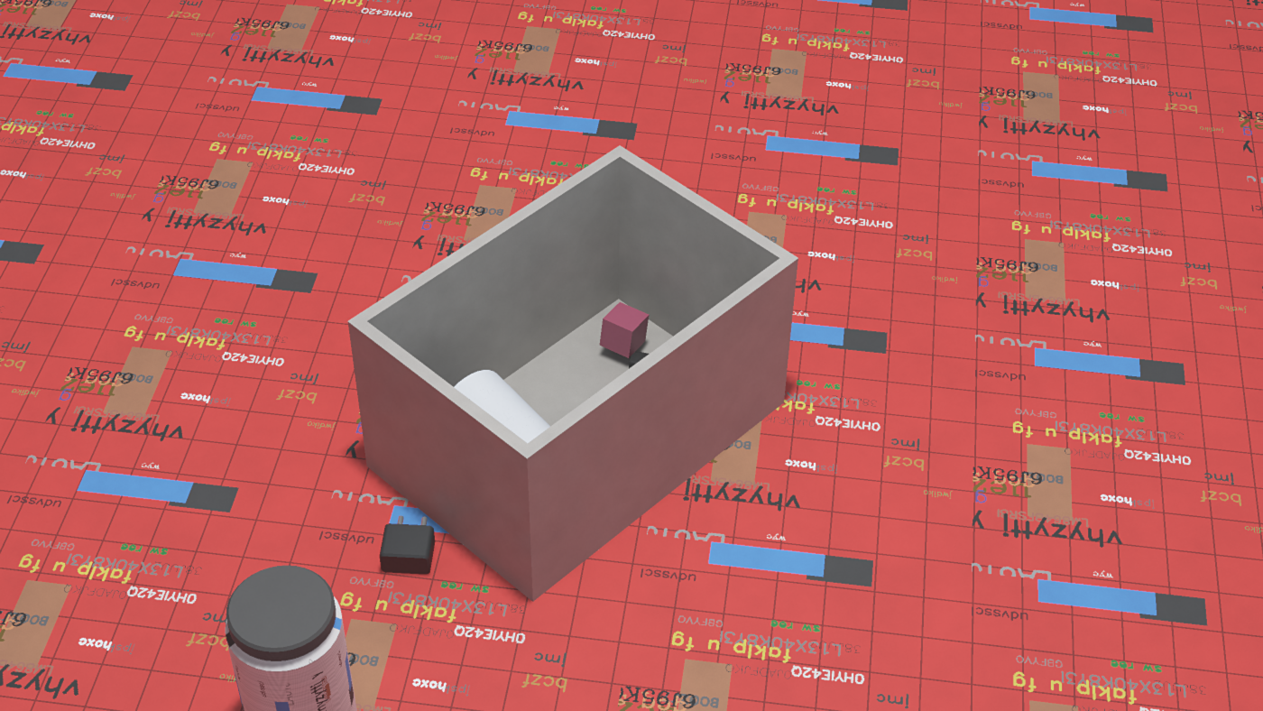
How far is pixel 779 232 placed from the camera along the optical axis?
5.919 feet

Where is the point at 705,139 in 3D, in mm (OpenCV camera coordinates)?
(73, -215, 1899)

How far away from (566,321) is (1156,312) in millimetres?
537

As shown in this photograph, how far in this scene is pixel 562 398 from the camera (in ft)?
5.402

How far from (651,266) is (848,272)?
0.208 meters

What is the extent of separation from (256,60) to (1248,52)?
1038mm

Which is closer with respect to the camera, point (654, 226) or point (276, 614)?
point (276, 614)

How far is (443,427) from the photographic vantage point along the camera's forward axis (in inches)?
57.04

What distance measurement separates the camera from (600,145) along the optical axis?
6.203 feet

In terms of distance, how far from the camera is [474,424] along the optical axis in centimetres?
140.9

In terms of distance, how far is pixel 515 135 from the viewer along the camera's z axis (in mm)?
1900

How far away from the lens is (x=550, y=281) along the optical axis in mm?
1636

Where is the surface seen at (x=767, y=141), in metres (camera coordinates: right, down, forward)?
(0.135, -0.213, 1.899)

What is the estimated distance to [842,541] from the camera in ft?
5.064

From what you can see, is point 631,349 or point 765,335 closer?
point 765,335

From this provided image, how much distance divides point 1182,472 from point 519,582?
56.5 centimetres

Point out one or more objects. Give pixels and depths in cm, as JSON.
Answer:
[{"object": "block", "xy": [623, 329], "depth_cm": 164.8}, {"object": "jar", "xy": [289, 642], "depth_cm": 129.5}]

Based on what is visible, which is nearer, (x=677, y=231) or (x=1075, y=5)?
(x=677, y=231)
